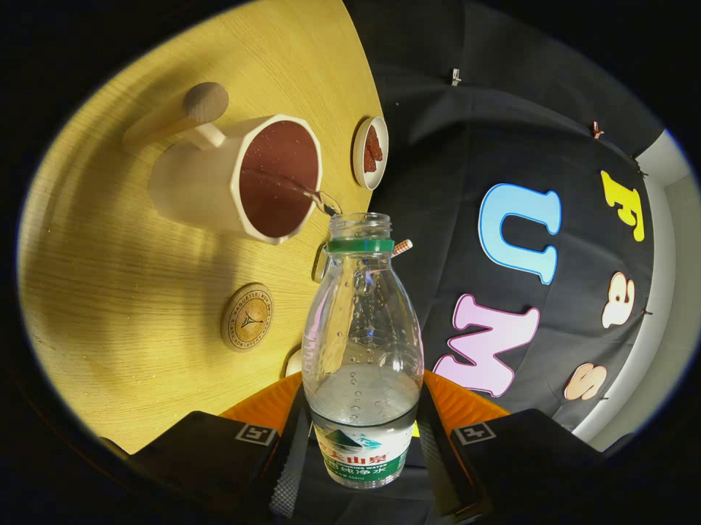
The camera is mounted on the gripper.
the small white dish at (371, 152) depth value:
0.514 m.
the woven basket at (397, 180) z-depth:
Not in view.
distance from camera to the round cork coaster:
0.235 m.
pixel of the cream cup:
(236, 179)
